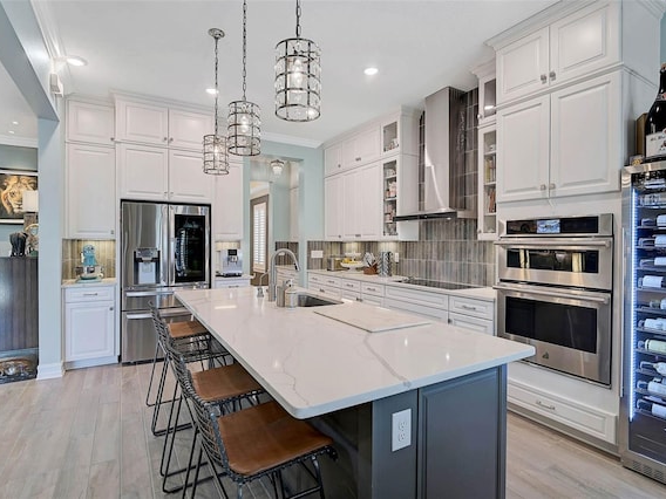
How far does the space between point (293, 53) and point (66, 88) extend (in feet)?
10.5

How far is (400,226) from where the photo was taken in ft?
14.6

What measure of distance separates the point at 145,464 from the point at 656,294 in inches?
121

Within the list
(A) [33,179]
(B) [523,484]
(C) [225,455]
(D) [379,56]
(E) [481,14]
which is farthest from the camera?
(A) [33,179]

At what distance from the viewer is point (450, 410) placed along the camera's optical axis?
1.40 m

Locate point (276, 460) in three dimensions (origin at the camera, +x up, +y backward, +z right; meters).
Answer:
(-0.72, -1.29, -0.19)

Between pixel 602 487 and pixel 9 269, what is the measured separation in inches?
205

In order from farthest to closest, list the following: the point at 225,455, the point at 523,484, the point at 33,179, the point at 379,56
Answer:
the point at 33,179
the point at 379,56
the point at 523,484
the point at 225,455

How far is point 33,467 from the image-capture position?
86.2 inches

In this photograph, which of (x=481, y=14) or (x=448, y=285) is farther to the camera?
(x=448, y=285)

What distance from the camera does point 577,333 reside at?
2.49 metres

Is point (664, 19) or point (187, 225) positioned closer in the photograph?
point (664, 19)

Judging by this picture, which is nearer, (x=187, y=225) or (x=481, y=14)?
(x=481, y=14)

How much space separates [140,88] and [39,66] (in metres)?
1.28

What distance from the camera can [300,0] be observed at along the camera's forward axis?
242 cm

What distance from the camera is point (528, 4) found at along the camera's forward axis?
8.21 feet

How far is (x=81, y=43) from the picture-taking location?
2.95 metres

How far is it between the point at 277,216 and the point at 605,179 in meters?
5.59

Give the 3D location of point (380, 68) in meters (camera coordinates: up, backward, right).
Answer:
(1.61, -3.38, 0.42)

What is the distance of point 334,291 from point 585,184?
3211 millimetres

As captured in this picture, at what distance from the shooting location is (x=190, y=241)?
428cm

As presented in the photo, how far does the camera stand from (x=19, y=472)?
2.14 m

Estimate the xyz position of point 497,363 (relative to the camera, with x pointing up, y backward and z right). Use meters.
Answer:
(-0.42, -1.42, 0.60)
